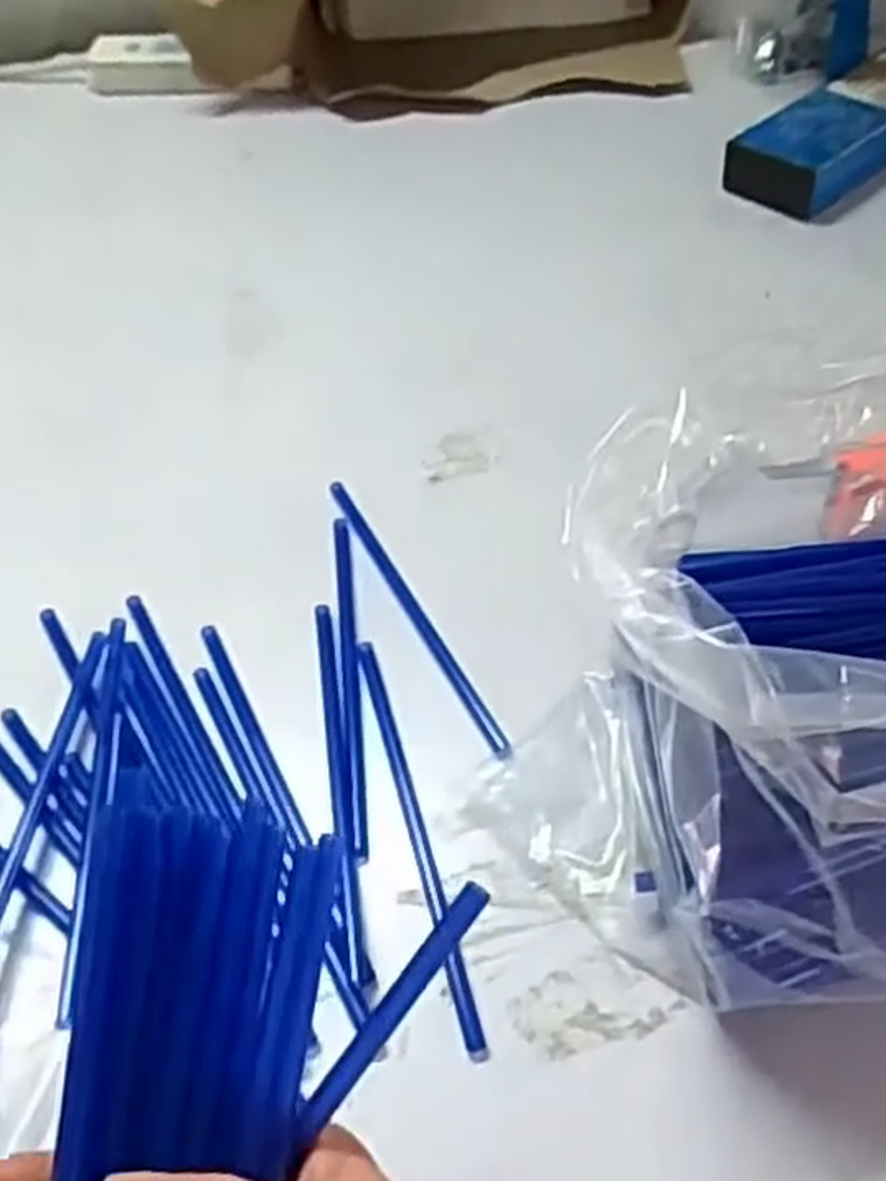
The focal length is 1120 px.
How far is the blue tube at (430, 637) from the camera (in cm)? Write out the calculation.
Edge pixels: (333, 483), (508, 756)
Actual size ≈ 17.5 cm
Size in the image = sqrt((508 - 333)^2 + (756 - 483)^2) = 324 px
Distance from the camera = focal length * actual size / size in the image = 1120 * 17.5 / 324 = 60.5 cm
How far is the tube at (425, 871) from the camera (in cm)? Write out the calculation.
Edge pixels: (363, 642), (480, 1061)
Actual size ≈ 20.1 cm
Size in the image = sqrt((480 - 363)^2 + (1061 - 642)^2) = 435 px
Distance from the camera = focal length * actual size / size in the image = 1120 * 20.1 / 435 = 51.8 cm
